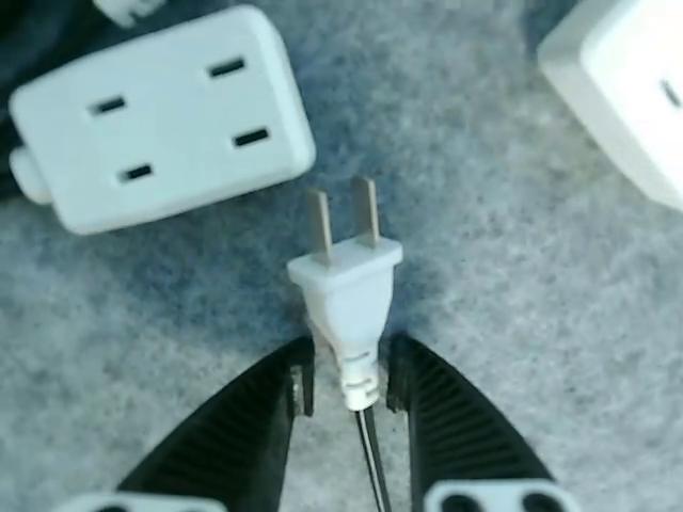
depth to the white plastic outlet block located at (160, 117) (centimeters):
9.1
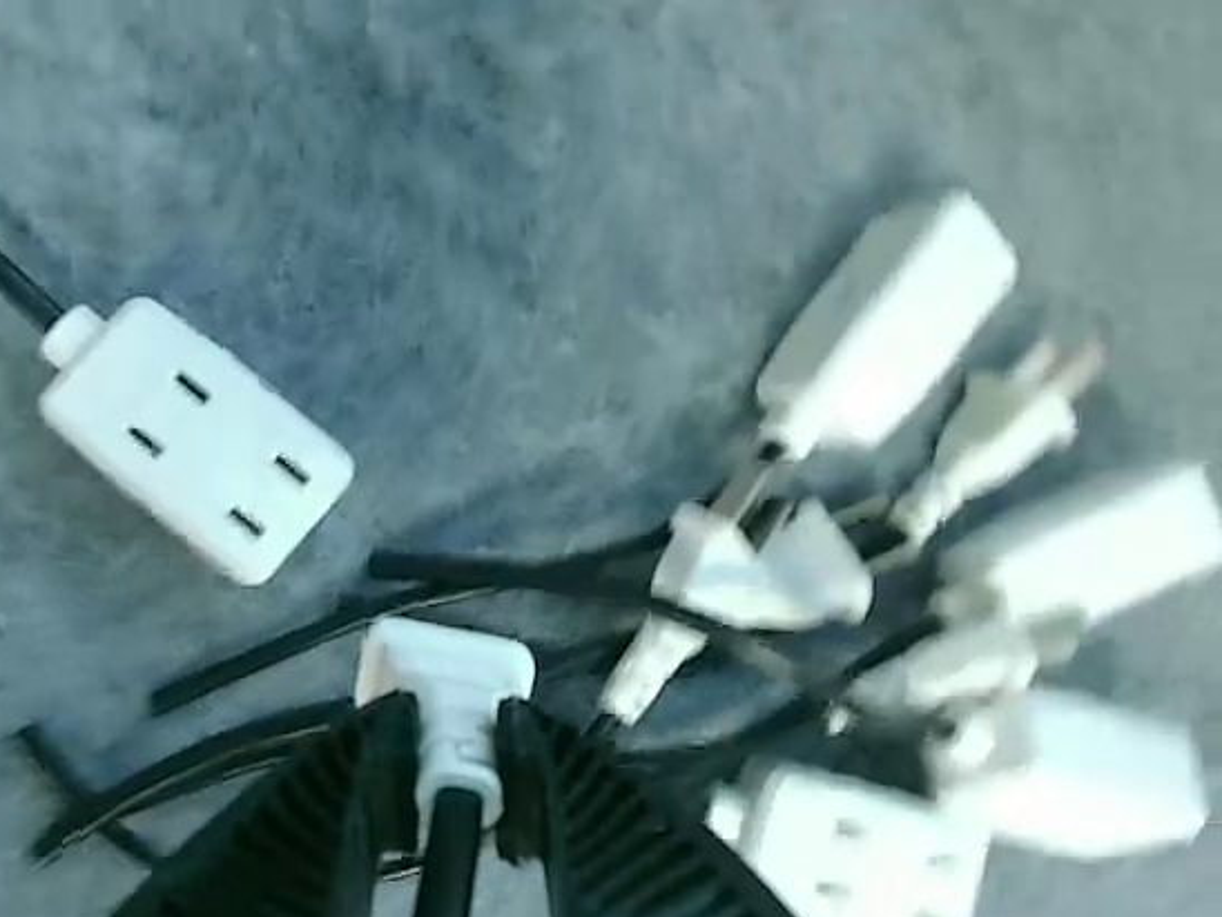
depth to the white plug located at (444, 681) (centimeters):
13.7
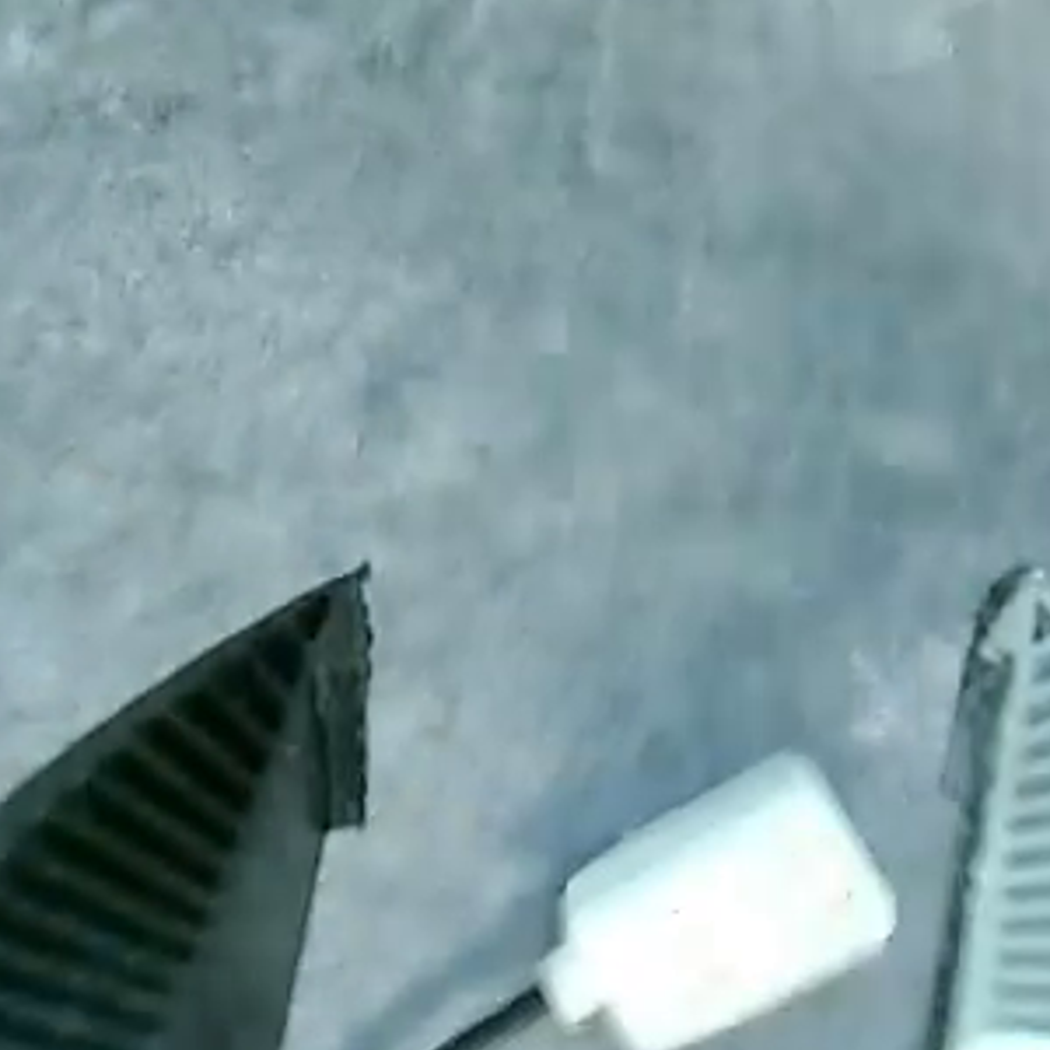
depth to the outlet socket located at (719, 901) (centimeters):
25.0
